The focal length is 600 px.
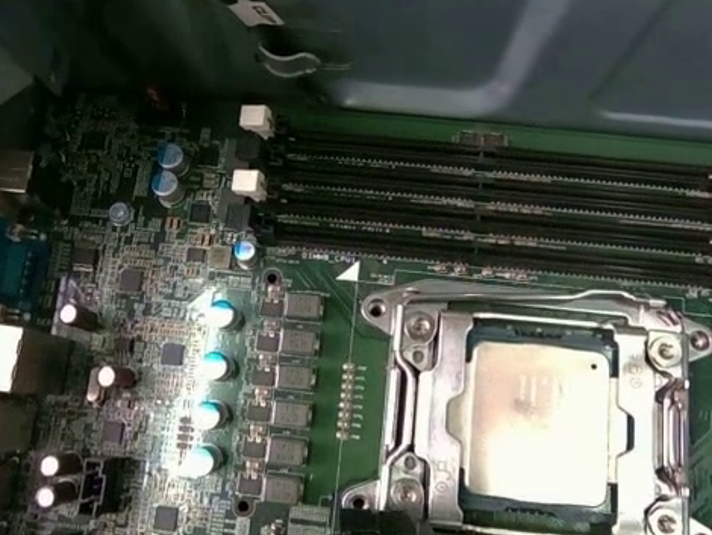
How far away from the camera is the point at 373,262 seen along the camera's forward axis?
182mm

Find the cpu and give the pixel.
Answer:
[540, 419]

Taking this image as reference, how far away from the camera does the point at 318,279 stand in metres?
0.181

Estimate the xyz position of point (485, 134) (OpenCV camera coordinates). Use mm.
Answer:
(41, -42, 191)

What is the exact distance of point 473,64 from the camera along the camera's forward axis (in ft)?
0.565

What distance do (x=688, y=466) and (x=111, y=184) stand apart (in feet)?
0.625

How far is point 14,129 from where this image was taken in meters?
0.177

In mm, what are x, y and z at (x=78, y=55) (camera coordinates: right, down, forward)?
(-81, -62, 171)

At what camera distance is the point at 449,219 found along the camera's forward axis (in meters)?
0.183

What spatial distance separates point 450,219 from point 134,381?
10.6 centimetres

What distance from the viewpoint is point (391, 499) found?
161 millimetres

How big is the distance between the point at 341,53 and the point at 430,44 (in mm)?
26

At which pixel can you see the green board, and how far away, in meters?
(149,335), 0.177 meters

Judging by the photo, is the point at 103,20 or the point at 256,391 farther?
the point at 256,391

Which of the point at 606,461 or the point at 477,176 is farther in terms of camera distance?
the point at 477,176

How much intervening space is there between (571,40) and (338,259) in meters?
0.086

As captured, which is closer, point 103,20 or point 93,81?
point 103,20

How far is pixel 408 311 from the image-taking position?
175mm

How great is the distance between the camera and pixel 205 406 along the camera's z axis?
16.4 cm
